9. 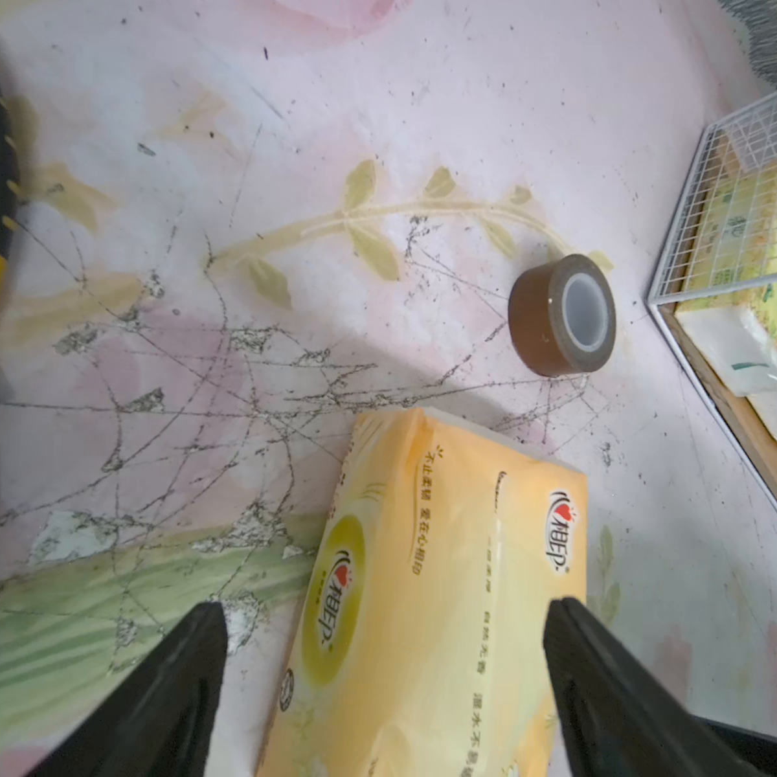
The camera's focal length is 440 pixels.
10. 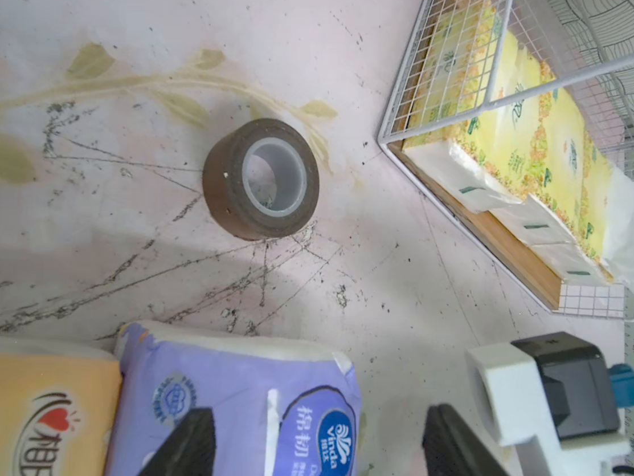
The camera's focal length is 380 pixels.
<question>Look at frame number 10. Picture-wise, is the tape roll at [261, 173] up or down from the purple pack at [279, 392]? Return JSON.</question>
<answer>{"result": "up"}</answer>
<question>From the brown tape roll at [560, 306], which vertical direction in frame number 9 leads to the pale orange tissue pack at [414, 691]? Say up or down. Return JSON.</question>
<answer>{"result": "down"}</answer>
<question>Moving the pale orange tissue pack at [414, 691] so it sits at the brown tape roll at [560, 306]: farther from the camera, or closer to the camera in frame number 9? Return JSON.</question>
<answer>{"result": "farther"}</answer>
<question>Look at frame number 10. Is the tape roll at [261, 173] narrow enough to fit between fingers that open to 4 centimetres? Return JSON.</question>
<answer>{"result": false}</answer>
